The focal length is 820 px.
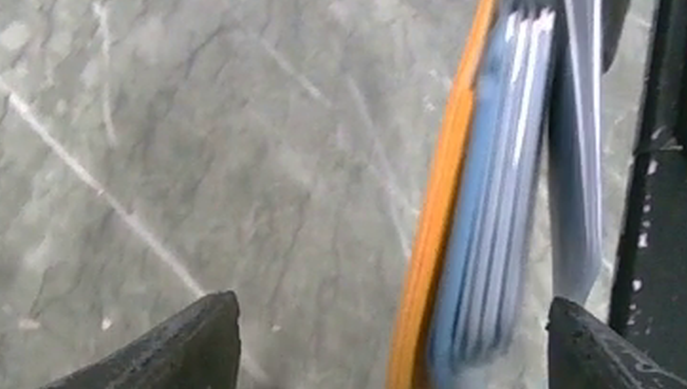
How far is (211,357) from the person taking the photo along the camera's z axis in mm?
127

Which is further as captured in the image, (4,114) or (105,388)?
(4,114)

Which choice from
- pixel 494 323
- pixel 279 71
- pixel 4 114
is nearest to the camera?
pixel 494 323

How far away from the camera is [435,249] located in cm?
12.2

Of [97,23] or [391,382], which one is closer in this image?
[391,382]

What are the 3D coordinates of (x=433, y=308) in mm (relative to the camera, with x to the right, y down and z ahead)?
(14, 17, 121)

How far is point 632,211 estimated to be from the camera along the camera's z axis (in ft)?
1.03

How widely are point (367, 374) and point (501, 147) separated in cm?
12.4

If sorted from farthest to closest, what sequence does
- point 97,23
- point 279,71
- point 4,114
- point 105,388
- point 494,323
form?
point 279,71 → point 97,23 → point 4,114 → point 494,323 → point 105,388

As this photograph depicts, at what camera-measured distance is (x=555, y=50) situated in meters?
0.13

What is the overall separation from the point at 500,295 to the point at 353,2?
192mm

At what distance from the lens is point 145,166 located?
230 millimetres

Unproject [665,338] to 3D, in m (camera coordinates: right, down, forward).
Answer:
(0.117, 0.053, 0.287)

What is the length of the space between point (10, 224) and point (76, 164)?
0.079 ft

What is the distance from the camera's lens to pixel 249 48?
0.865 ft

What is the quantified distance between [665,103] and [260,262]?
0.686ft

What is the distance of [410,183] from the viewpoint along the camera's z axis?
0.882 feet

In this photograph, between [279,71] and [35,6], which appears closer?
[35,6]

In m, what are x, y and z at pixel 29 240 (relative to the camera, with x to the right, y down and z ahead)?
(-0.076, 0.011, 0.208)

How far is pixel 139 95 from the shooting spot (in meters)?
0.24

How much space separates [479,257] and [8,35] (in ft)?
0.54

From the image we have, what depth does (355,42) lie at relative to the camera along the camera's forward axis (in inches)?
11.22

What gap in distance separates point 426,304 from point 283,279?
11.7 cm
